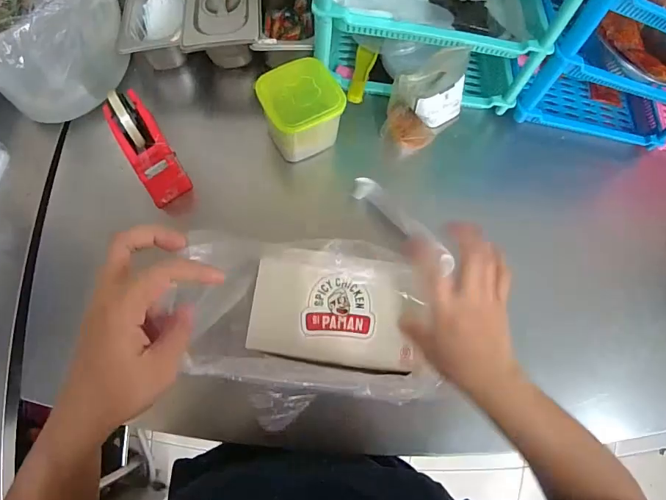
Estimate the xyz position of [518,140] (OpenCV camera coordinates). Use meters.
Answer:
(0.307, -0.176, 0.685)

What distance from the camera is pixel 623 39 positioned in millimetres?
510

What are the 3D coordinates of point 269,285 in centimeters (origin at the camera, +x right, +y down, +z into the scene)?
(-6.4, 3.6, 45.6)

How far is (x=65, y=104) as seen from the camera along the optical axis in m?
0.552

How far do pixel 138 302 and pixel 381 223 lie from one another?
0.401 meters

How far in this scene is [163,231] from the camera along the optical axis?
0.277 m

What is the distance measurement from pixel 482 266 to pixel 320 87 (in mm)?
304

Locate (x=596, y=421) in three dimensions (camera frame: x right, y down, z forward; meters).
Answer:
(0.446, 0.287, 0.628)

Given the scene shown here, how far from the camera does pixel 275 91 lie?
0.529 metres

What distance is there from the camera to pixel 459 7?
1.724 feet

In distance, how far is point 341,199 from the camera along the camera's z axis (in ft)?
2.142

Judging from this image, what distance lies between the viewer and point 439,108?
52.6 cm

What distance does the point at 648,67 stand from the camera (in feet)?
1.501

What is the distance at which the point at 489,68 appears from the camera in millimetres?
650
